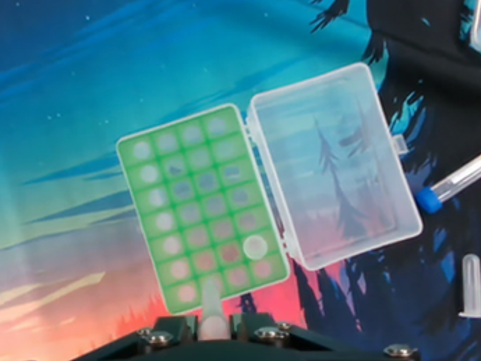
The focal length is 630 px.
From this photo, how wide is the dotted-top box seen at (188, 162)? About 84 mm.
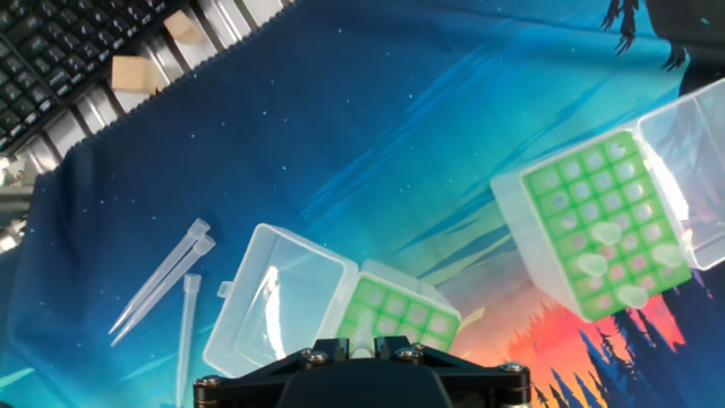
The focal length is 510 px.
From this photo, how wide is the dotted-grid holder seen at (590, 190)? About 85 mm.
